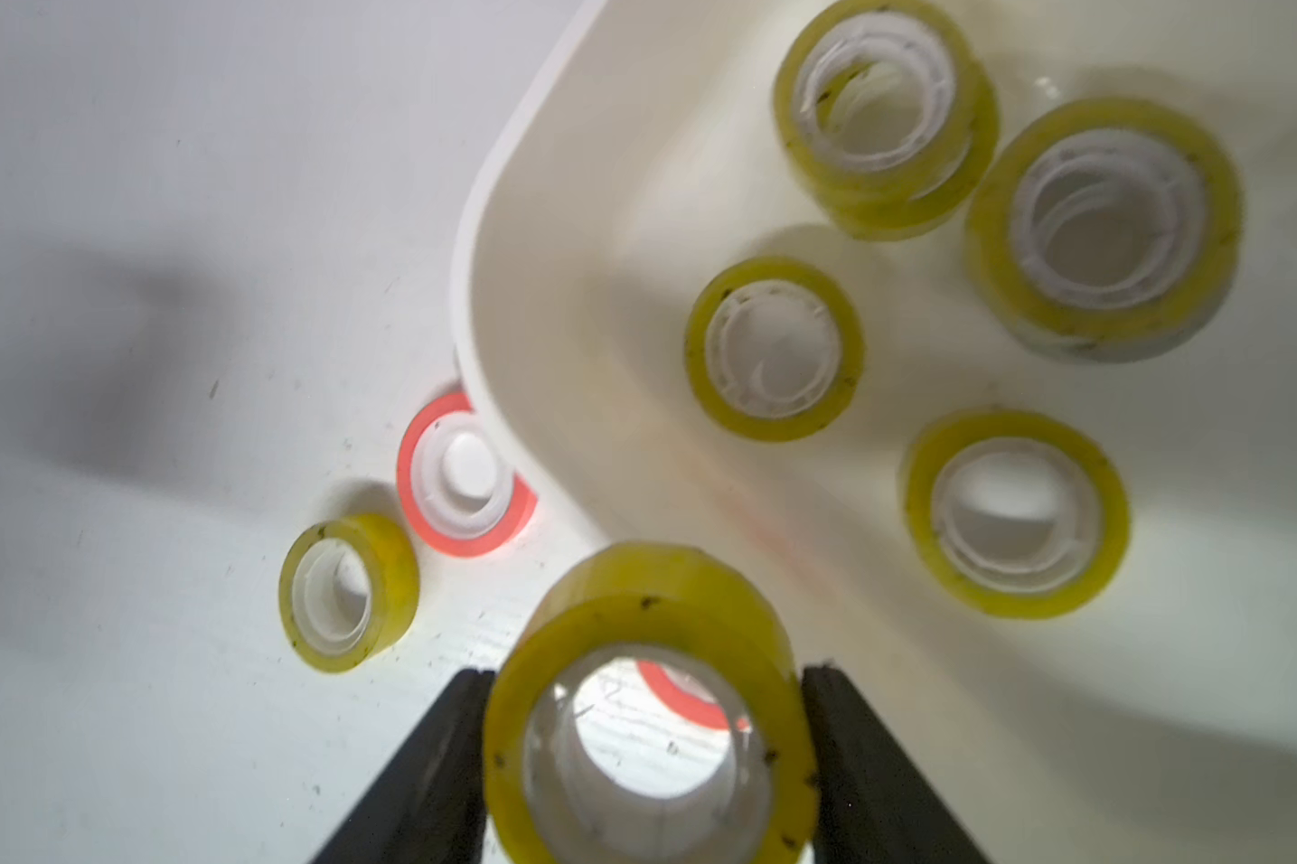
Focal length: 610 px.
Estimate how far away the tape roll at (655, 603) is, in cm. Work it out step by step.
Physical size ≈ 4.1 cm
Opposite edges: (485, 721), (805, 721)
Size in the image = 805 - 485 = 320 px
Distance = focal length × physical size / size in the image = 610 × 4.1 / 320 = 7.8 cm
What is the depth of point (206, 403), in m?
0.25
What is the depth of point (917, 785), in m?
0.07
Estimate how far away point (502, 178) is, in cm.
14.0
